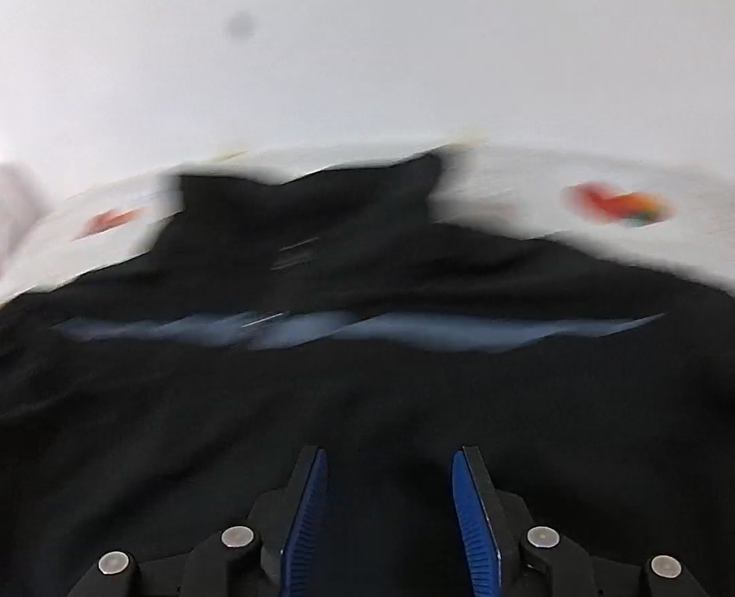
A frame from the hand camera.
Estimate the distance from the camera to pixel (460, 371). Give it in cm. Roughly is fine. Return JSON.
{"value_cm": 19}
please estimate depth for pixel (286, 213)
Give it in cm. Roughly is fine. Return JSON.
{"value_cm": 31}
I want to know how far pixel (246, 160) is from the camera. Give it in cm. Roughly is fine. Return JSON.
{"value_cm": 39}
